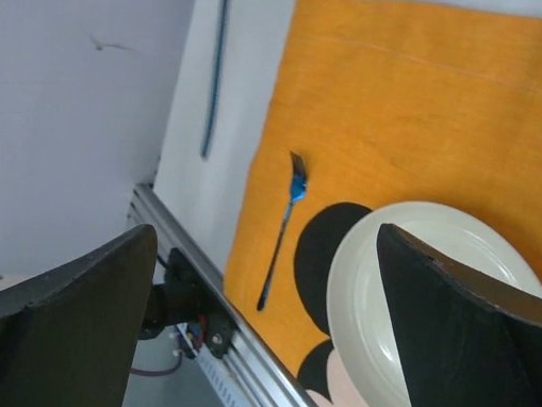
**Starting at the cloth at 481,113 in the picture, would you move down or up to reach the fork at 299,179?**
down

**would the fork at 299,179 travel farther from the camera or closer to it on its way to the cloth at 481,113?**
closer

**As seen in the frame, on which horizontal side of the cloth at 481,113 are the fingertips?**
left

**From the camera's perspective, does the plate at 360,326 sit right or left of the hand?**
right

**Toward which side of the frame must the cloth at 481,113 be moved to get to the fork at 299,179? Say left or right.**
left

